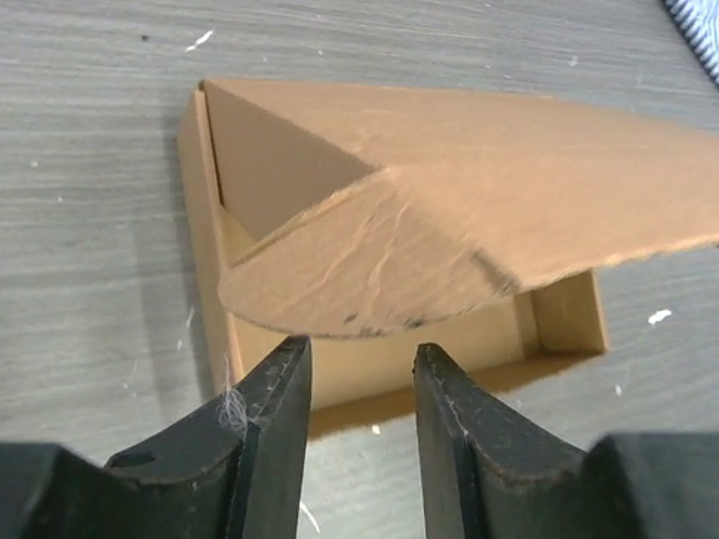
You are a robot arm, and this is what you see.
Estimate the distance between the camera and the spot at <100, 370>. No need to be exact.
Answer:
The camera sees the spot at <100, 370> at a depth of 31 centimetres.
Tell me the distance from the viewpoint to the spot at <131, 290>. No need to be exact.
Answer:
The photo places the spot at <131, 290> at a depth of 32 centimetres.
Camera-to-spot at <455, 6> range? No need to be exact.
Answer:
The depth of the spot at <455, 6> is 47 centimetres.
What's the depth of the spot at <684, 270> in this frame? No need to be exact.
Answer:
Looking through the camera, the spot at <684, 270> is about 56 centimetres away.
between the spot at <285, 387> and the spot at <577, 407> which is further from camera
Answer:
Between the spot at <285, 387> and the spot at <577, 407>, the greater distance from the camera belongs to the spot at <577, 407>.
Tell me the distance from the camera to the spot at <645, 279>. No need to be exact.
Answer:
Relative to the camera, the spot at <645, 279> sits at a depth of 53 centimetres.
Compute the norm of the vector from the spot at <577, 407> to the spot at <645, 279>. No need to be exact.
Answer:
As the crow flies, the spot at <577, 407> to the spot at <645, 279> is 15 centimetres.
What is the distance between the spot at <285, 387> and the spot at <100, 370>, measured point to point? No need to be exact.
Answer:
The vector from the spot at <285, 387> to the spot at <100, 370> has a length of 23 centimetres.
